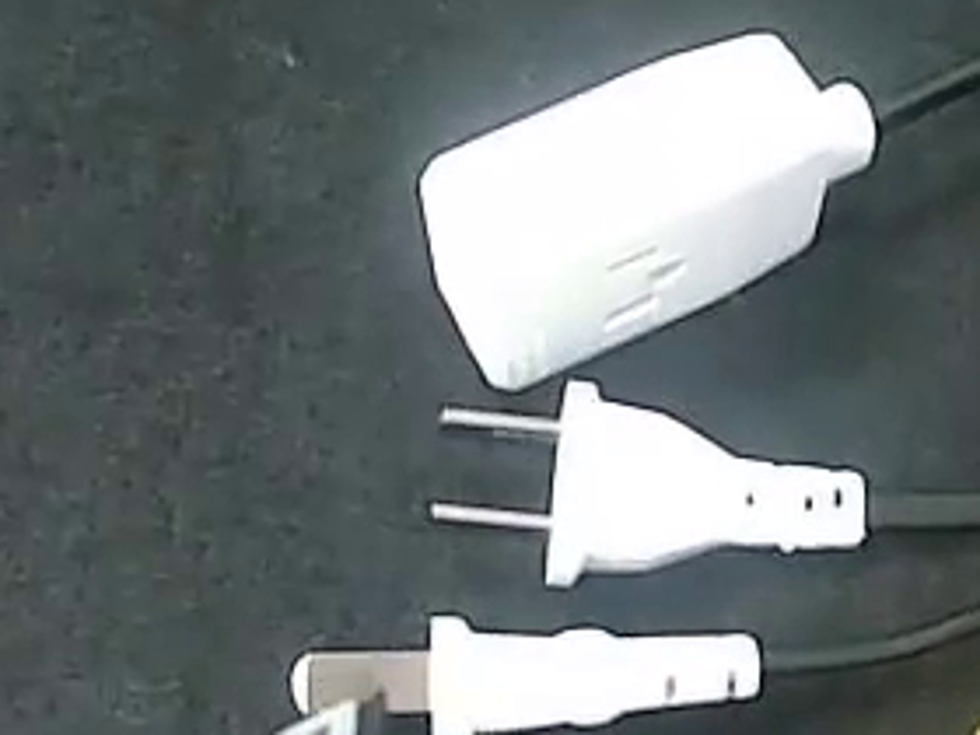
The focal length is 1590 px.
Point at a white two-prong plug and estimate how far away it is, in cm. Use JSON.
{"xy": [645, 495], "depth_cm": 19.1}
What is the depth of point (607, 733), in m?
0.19
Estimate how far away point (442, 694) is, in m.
0.18
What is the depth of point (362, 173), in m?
0.22
